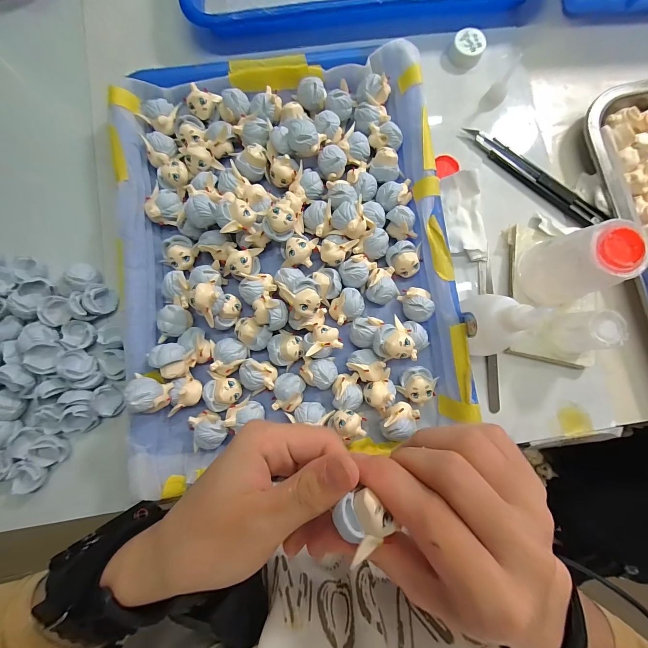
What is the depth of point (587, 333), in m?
0.22
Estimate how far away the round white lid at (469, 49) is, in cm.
28.2
